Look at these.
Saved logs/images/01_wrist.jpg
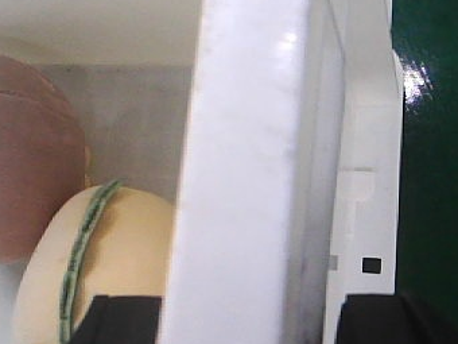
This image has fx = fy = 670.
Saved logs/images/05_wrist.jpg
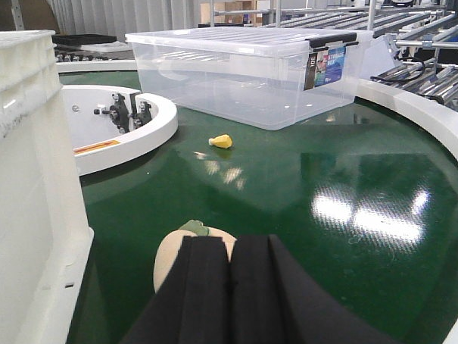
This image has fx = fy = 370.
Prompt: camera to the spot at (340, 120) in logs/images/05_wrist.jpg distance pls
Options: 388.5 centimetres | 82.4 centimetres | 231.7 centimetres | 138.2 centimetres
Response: 82.4 centimetres

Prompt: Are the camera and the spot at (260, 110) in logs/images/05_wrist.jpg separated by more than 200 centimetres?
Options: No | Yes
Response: No

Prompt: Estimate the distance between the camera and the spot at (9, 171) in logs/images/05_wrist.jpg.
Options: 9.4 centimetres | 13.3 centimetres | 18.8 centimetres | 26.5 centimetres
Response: 26.5 centimetres

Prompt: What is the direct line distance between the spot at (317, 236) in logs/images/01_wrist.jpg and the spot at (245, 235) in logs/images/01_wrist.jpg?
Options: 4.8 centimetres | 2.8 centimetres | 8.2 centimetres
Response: 2.8 centimetres

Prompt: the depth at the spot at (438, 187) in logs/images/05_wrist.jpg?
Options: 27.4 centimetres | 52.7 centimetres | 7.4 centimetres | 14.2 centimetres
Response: 52.7 centimetres

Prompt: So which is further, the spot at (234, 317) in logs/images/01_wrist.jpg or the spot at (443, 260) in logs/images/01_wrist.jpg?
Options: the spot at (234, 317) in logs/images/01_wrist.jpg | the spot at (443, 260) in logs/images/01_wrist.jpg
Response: the spot at (443, 260) in logs/images/01_wrist.jpg

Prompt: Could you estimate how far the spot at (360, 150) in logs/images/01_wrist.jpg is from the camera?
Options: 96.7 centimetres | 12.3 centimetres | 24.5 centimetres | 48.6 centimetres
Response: 24.5 centimetres

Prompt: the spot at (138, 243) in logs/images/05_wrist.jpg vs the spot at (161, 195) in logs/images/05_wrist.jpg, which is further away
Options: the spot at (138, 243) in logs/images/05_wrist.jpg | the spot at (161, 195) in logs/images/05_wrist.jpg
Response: the spot at (161, 195) in logs/images/05_wrist.jpg

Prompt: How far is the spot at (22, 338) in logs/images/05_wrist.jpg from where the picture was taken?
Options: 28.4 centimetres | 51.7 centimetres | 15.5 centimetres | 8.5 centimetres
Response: 28.4 centimetres

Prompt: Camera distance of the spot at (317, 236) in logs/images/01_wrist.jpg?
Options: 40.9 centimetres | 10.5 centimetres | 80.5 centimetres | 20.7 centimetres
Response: 10.5 centimetres

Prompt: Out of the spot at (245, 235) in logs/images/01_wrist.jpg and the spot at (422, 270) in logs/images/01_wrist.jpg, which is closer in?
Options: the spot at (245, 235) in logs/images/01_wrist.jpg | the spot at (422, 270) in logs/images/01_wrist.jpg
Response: the spot at (245, 235) in logs/images/01_wrist.jpg

